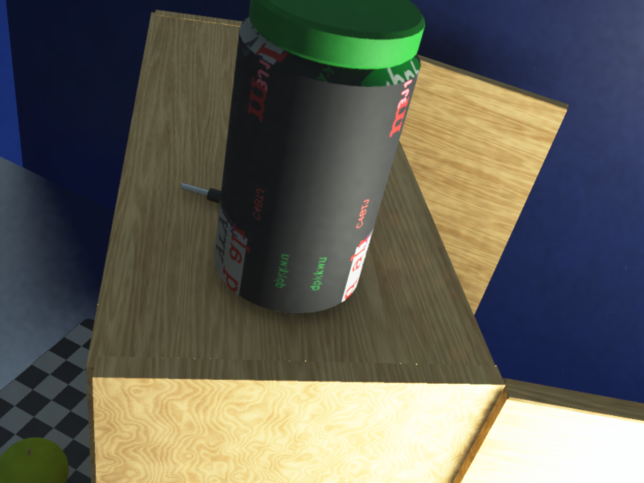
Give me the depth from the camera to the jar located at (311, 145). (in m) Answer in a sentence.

The camera is 0.276 m from the jar located at (311, 145).

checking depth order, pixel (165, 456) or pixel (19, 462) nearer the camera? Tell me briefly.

Pixel (165, 456).

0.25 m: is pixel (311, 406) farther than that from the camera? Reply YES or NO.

YES

